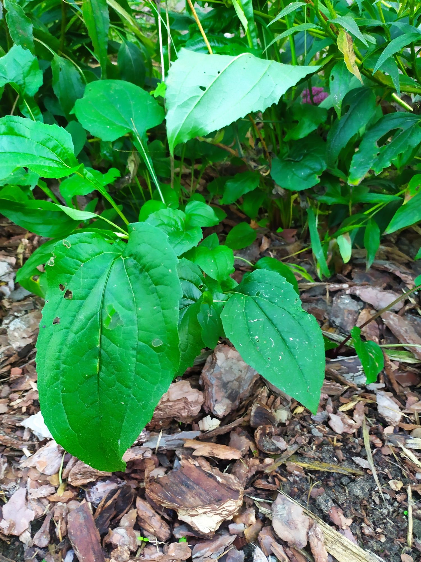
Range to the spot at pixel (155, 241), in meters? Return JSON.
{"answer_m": 0.249}
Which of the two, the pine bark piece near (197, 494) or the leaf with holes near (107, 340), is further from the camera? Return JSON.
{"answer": "pine bark piece"}
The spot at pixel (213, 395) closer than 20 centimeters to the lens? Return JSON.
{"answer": false}
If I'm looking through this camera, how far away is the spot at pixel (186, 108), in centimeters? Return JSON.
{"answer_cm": 27.5}
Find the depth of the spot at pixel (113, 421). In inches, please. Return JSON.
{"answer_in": 9.3}
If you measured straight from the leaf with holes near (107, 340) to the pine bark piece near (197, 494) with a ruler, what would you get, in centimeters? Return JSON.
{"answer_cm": 14.8}
